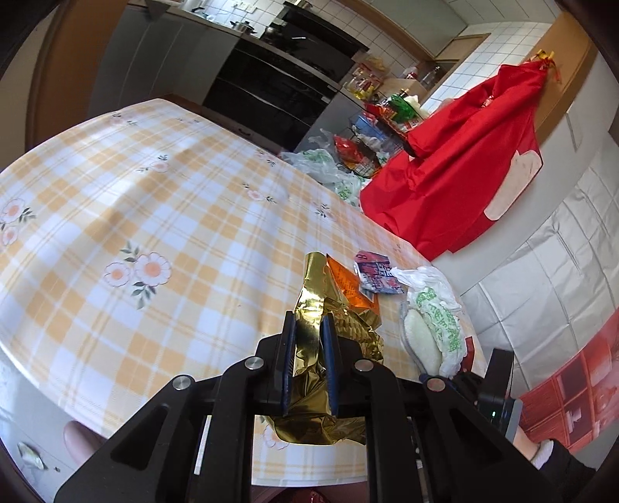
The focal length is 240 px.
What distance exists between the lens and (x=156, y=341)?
0.159 metres

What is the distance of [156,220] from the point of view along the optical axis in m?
0.230

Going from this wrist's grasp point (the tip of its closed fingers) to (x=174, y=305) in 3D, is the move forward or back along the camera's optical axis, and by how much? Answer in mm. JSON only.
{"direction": "forward", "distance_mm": 58}

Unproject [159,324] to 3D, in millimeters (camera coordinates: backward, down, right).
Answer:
(-169, 57, -127)

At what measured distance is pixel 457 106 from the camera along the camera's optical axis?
50.5 cm

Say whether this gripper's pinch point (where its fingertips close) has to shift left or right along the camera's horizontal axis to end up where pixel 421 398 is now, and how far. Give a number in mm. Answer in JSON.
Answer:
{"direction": "right", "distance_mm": 39}

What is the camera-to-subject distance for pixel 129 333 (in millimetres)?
146

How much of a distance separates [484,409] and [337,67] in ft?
7.889

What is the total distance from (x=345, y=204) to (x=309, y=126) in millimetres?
1427

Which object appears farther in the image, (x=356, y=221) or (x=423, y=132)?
(x=423, y=132)

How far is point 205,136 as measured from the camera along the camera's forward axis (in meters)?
0.412

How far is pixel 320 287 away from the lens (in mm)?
138

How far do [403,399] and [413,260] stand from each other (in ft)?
2.160

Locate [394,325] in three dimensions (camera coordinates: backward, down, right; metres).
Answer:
(-0.379, 0.118, 0.148)

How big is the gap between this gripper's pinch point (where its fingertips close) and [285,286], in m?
0.162

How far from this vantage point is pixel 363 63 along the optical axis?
1.630 metres

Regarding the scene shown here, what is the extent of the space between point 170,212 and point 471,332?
0.863 meters

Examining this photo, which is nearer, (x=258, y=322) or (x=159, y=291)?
(x=159, y=291)

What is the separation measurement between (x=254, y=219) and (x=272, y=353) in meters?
0.273

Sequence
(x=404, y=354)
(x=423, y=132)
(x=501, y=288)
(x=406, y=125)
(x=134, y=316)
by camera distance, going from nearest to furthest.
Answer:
(x=134, y=316) → (x=404, y=354) → (x=423, y=132) → (x=501, y=288) → (x=406, y=125)

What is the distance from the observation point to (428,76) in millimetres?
1260

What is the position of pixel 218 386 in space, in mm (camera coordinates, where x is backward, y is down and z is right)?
(-70, 45, -31)

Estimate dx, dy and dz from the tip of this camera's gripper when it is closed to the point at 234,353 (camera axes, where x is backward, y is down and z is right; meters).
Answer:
(-0.066, 0.052, -0.067)

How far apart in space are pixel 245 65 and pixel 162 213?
179.3cm

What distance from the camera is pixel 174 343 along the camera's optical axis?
168 millimetres

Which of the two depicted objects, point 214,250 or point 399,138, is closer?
point 214,250

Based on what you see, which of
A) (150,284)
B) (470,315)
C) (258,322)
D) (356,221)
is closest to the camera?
(150,284)
